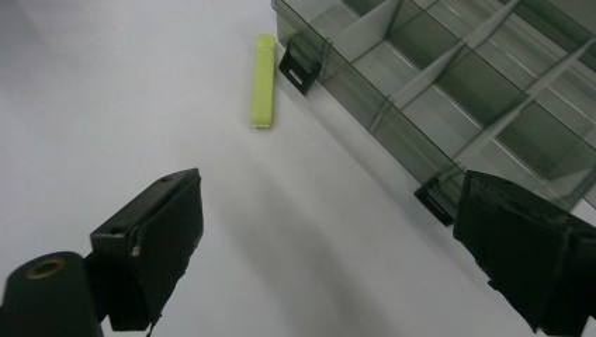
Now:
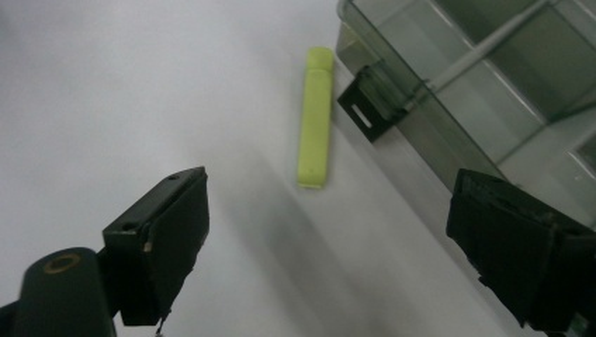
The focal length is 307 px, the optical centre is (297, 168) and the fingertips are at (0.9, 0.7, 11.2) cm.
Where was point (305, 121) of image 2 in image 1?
[255, 82]
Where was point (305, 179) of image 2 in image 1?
[256, 120]
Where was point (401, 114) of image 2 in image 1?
[317, 66]
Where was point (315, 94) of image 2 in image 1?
[262, 65]
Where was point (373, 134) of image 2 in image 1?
[304, 89]
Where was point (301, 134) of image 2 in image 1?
[252, 90]
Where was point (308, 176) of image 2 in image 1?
[258, 118]
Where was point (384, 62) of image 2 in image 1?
[303, 33]
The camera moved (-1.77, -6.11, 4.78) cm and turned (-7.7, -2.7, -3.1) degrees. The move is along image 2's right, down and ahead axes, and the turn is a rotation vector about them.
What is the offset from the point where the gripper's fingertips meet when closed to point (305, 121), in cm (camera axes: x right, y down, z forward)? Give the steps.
Match in image 1: (255, 82)
Lens distortion: small
Without the rotation = (255, 82) rotated by (7.7, 2.7, 3.1) degrees = (274, 34)
Parallax in y = 34 - 121 = -87 px
Pixels from centre = 34 - 168 = -134 px
Depth = (focal length * move down - pixels from centre * move ahead) / parallax = (307 * (-6.11) - (-134) * 4.78) / (-87) = (-1875.77 - (-640.52)) / (-87) = -1235.25 / (-87) = 14.2 cm
Right of the camera = (x - centre x) * depth / focal length = (305 - 297) * 14.2 / 307 = 0.4 cm
Down from the camera = (y - centre y) * depth / focal length = (121 - 168) * 14.2 / 307 = -2.2 cm
From the fingertips = (right, down, depth) - fingertips = (0.4, -2.2, 14.2) - (0.9, 0.7, 11.2) = (-0.5, -2.9, 3.0) cm
Between the fingers? no
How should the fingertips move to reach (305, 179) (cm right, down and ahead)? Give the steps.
Match in image 1: (256, 120)
Lens distortion: small
Without the rotation = (256, 120) rotated by (7.7, 2.7, 3.1) degrees = (273, 75)
Parallax in y = 75 - 179 = -104 px
Pixels from centre = 75 - 168 = -93 px
Depth = (focal length * move down - pixels from centre * move ahead) / parallax = (307 * (-6.11) - (-93) * 4.78) / (-104) = (-1875.77 - (-444.54)) / (-104) = -1431.23 / (-104) = 13.8 cm
Right of the camera = (x - centre x) * depth / focal length = (305 - 297) * 13.8 / 307 = 0.4 cm
Down from the camera = (y - centre y) * depth / focal length = (179 - 168) * 13.8 / 307 = 0.5 cm
From the fingertips = (right, down, depth) - fingertips = (0.4, 0.5, 13.8) - (0.9, 0.7, 11.2) = (-0.5, -0.2, 2.6) cm
Between the fingers? no
